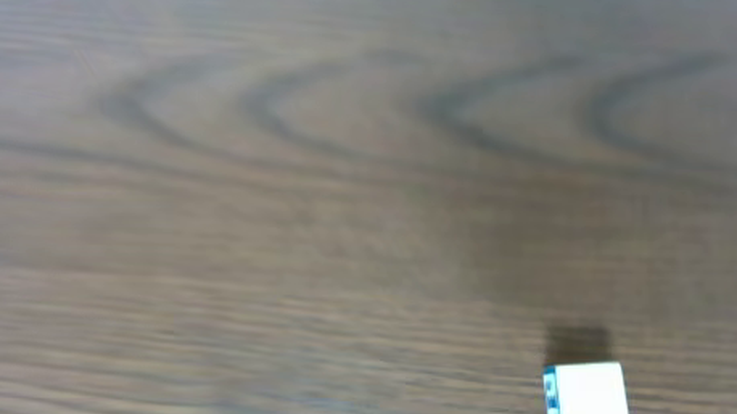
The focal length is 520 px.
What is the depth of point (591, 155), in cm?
30.7
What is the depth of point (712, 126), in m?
0.307
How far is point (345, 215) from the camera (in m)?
0.306
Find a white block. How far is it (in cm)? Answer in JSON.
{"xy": [584, 390], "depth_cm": 24.9}
